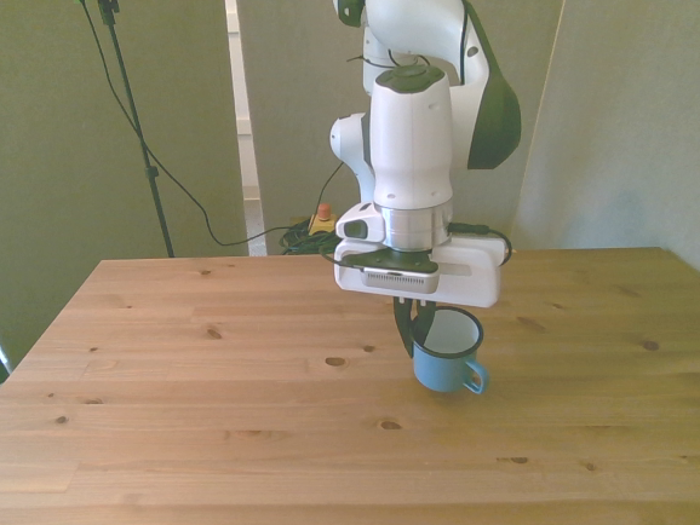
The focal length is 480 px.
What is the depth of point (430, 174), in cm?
48.4
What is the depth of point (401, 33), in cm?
65.0
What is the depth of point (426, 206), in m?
0.497
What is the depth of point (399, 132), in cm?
46.5
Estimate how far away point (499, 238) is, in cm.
51.3
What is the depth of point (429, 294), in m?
0.568
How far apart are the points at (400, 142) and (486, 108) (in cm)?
13.1
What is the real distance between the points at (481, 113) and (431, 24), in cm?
18.2
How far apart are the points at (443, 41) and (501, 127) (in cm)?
18.9
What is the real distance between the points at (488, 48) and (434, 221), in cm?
24.6
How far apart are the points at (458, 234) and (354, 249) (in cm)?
12.3
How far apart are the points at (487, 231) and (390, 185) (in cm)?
11.7
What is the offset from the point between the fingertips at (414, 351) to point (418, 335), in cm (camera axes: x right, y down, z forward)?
-0.2, -2.4, -2.9
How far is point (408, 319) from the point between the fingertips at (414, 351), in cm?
5.8
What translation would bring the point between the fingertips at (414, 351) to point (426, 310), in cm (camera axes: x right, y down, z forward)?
0.3, -5.8, -5.4
